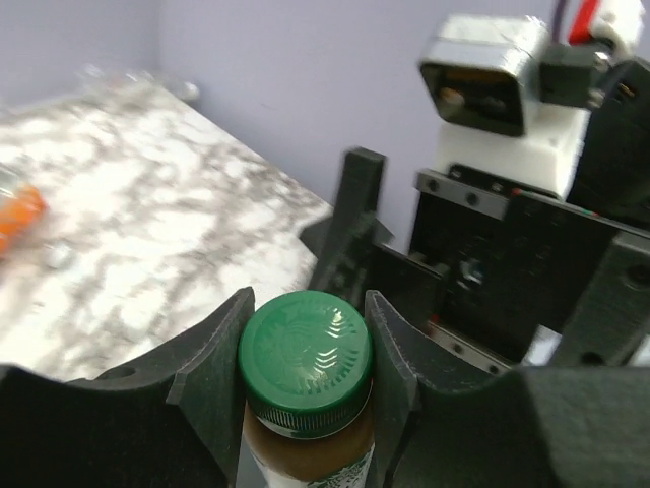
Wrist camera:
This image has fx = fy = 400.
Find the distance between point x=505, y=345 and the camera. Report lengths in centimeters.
18.9 cm from the camera.
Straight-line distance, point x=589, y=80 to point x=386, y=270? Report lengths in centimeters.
approx 12.0 cm
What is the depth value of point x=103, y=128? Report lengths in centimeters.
Close to 66.8 cm.
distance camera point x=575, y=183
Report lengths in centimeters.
Roughly 20.4 cm from the viewpoint.
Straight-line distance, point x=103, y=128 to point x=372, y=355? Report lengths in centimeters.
Approximately 71.6 cm.
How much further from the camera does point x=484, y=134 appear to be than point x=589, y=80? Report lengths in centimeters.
3.9 cm behind.
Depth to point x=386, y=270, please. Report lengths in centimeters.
The depth is 21.3 cm.
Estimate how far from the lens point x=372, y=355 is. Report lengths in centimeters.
Point x=372, y=355 sits about 11.9 cm away.
